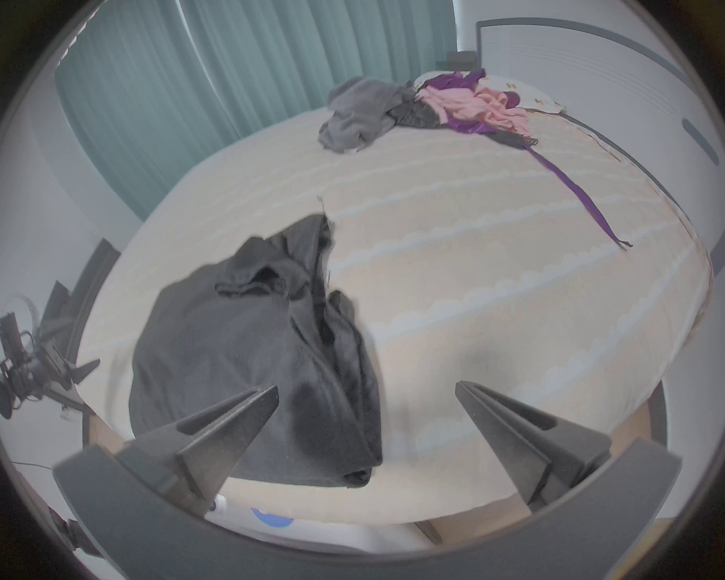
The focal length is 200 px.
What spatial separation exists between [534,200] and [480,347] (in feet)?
0.67

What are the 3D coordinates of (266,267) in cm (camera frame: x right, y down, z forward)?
(-8.5, -2.1, 16.5)

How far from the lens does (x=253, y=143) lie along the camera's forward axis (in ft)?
2.14

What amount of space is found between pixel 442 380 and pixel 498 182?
0.820 feet

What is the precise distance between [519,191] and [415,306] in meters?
0.21

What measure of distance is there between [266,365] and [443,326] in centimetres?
12.9

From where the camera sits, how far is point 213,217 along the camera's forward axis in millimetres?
314

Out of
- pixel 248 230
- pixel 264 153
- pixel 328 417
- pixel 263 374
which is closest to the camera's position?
pixel 328 417

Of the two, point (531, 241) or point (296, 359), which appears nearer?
point (296, 359)

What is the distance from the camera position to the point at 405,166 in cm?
25.5

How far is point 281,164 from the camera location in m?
0.36

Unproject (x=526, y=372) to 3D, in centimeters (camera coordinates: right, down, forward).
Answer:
(10.9, 5.4, 10.0)

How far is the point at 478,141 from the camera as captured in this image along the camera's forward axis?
0.906ft

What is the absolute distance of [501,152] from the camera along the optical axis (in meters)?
0.24

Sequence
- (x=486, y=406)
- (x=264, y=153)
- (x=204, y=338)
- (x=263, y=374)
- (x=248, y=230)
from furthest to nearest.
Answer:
(x=264, y=153) → (x=248, y=230) → (x=204, y=338) → (x=263, y=374) → (x=486, y=406)

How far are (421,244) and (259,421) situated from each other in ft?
0.57

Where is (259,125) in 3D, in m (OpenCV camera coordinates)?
(-0.747, -1.204, 1.066)

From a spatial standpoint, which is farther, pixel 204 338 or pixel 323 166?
pixel 323 166

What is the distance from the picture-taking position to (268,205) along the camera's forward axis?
27.4 centimetres

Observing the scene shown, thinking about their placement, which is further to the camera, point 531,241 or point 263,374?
point 531,241

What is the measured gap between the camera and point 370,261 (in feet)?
0.58

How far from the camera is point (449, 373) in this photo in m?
0.12

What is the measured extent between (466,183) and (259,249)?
9.98 inches
